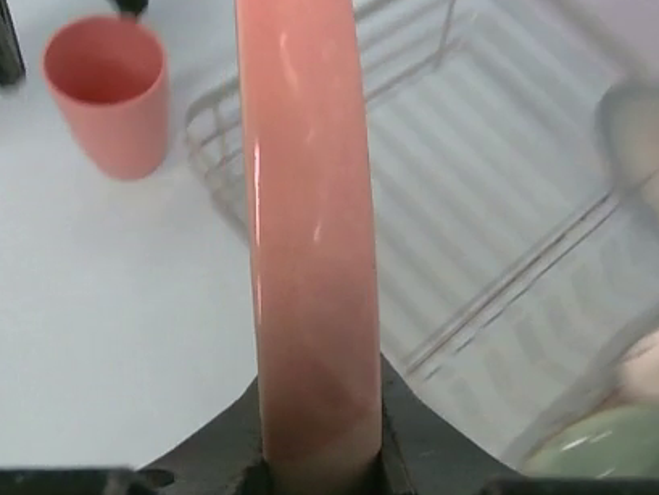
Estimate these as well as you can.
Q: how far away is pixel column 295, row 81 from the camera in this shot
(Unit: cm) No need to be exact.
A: 8
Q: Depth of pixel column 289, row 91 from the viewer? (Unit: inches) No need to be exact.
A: 3
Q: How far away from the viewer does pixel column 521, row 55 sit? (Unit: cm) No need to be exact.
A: 64
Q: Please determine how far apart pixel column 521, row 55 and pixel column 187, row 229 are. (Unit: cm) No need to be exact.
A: 38
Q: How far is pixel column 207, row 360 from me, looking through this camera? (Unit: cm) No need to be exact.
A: 45
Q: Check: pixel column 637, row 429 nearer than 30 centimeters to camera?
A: no
